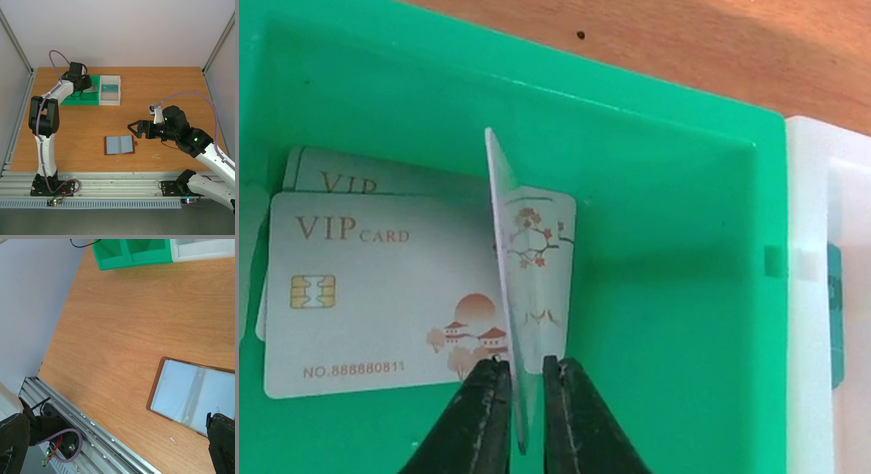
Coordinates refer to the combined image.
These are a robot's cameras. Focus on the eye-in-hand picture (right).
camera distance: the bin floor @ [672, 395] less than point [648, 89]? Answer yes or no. No
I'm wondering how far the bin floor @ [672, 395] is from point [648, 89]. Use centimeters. About 7.4cm, straight-line.
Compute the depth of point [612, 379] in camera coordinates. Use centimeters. Roughly 16.3cm from the viewpoint.
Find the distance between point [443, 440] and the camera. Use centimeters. That's 6.7cm.
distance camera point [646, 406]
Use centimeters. It's 14.8cm away.
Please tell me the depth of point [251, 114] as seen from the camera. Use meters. It's about 0.085m away.
